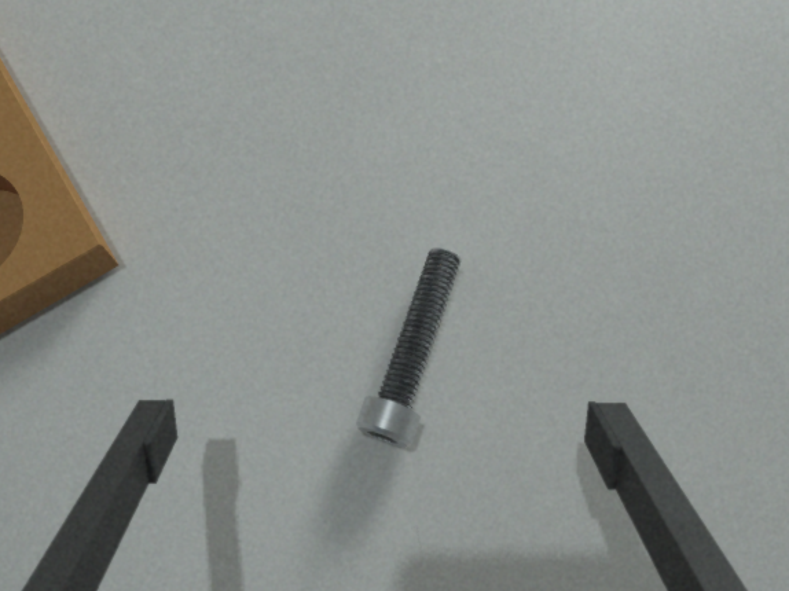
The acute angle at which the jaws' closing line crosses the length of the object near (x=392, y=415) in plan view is 70°.
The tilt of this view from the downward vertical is 20°.
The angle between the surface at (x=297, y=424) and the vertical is 90°.
